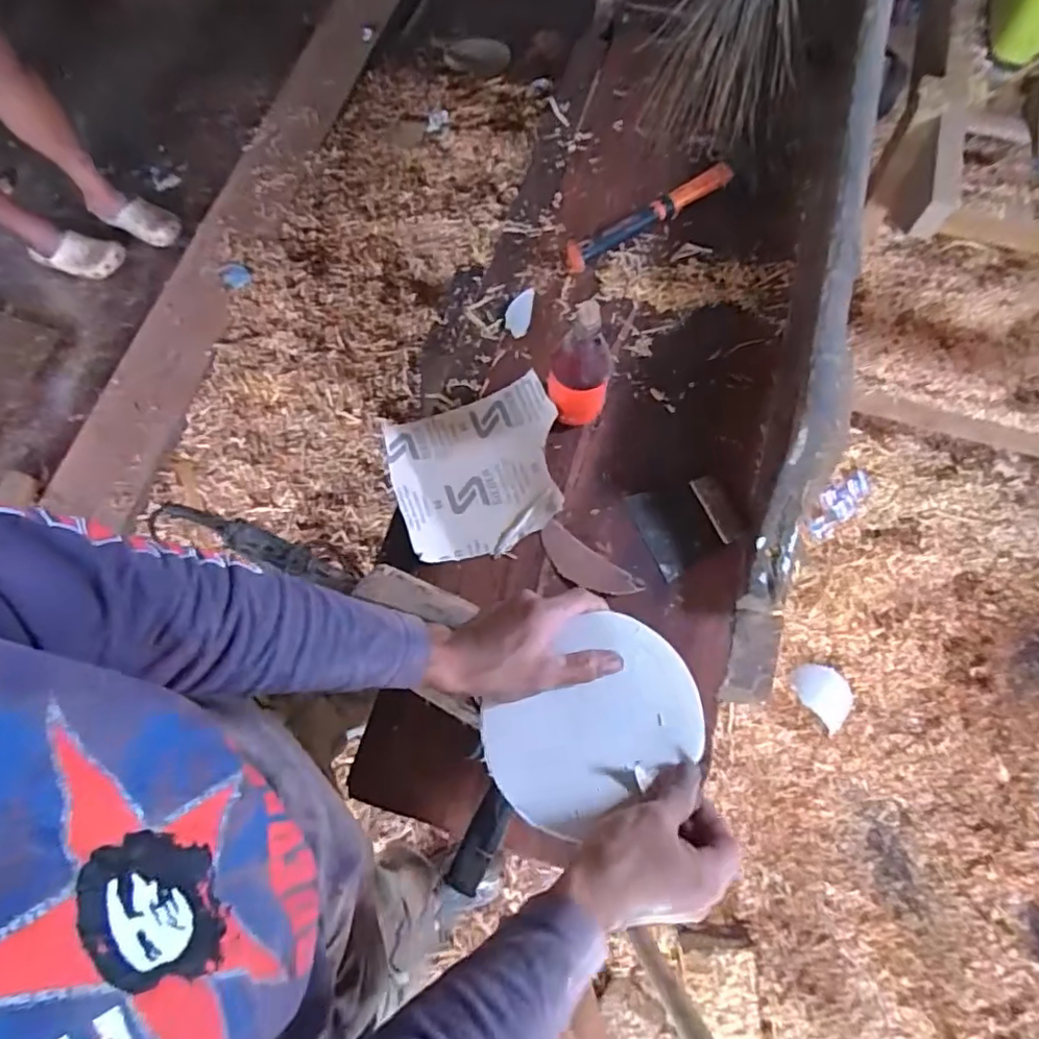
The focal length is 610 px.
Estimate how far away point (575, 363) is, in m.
0.651
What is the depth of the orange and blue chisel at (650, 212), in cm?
85.0
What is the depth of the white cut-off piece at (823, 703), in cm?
136.3
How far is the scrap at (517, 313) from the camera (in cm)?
80.8
